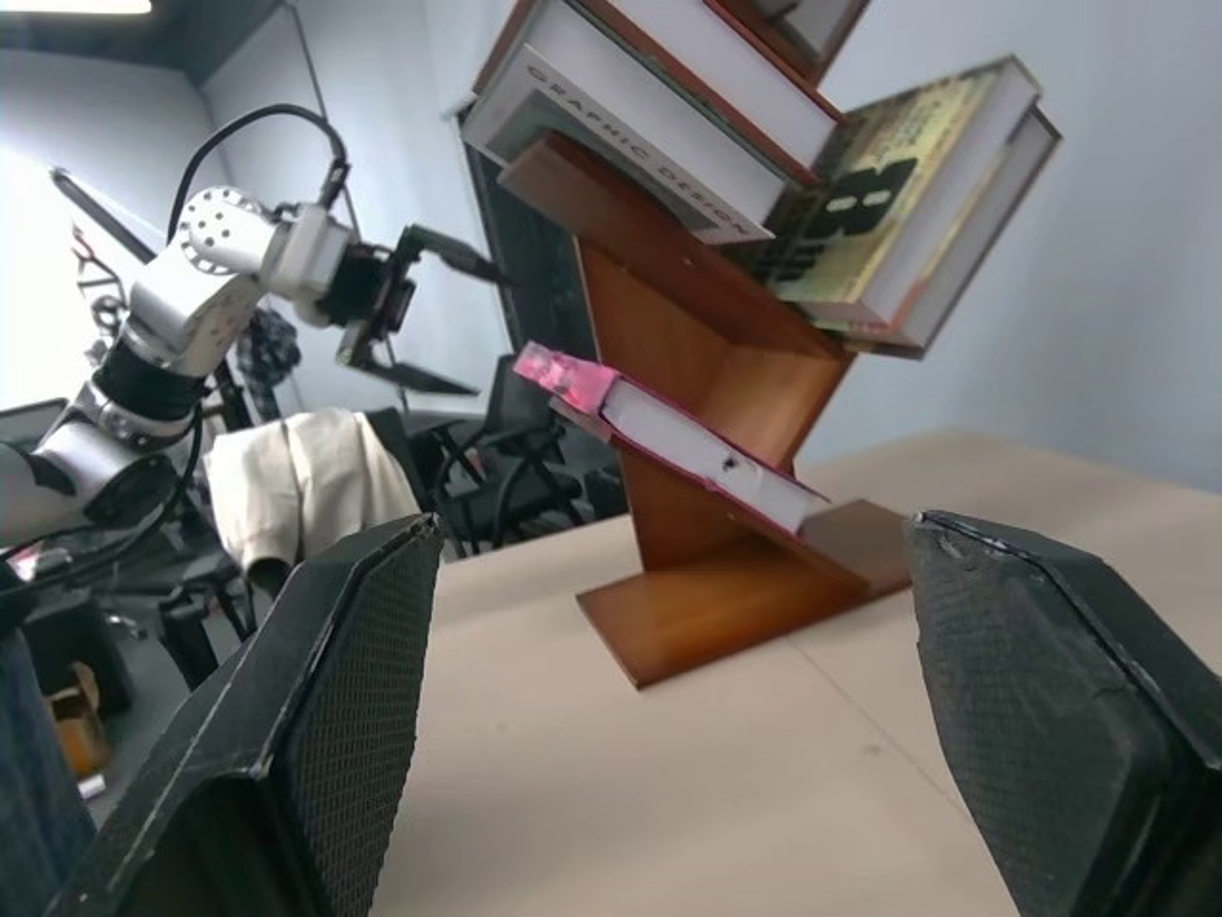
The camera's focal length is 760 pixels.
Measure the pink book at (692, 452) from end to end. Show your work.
Real size ≈ 23.3 cm
Opposite edges: (522, 354), (806, 517)
Apparent size = √((806 - 522)² + (517 - 354)²) = 327 px
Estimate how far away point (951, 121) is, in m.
0.427
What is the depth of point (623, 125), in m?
0.384
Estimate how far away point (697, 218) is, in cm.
45.8
